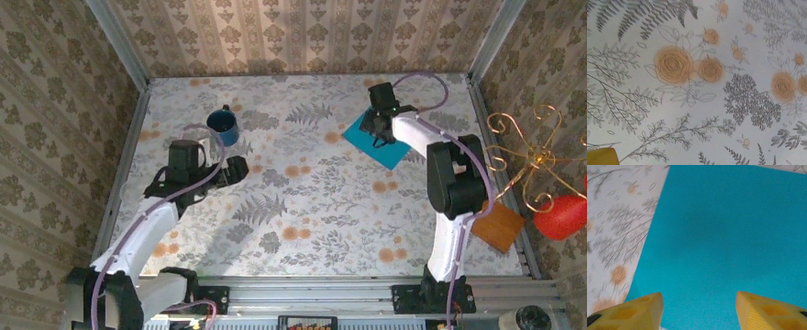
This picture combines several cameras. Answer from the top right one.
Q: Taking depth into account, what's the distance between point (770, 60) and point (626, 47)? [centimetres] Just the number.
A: 17.3
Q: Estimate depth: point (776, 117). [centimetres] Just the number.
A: 25.8
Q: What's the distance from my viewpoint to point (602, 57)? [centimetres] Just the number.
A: 19.9
